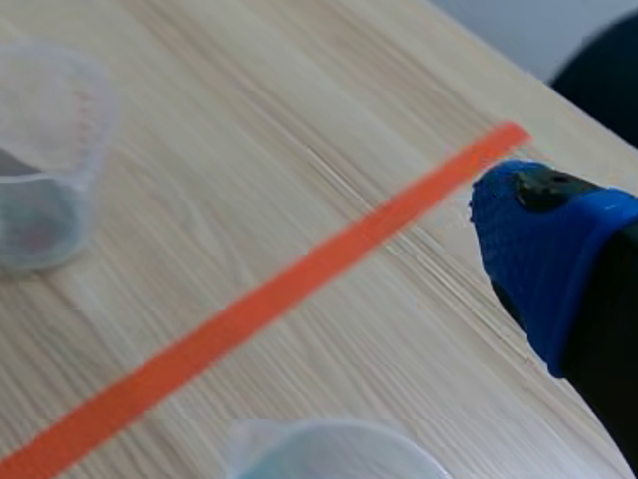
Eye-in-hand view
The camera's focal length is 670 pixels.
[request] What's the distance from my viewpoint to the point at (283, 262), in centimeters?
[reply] 37.9 cm
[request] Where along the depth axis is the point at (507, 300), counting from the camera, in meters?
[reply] 0.104 m
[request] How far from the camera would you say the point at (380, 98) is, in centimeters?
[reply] 48.2 cm
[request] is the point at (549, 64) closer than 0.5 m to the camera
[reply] no
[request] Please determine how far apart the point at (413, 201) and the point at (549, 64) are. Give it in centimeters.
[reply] 87.6 cm
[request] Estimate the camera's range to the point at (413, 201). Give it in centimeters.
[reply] 42.9 cm
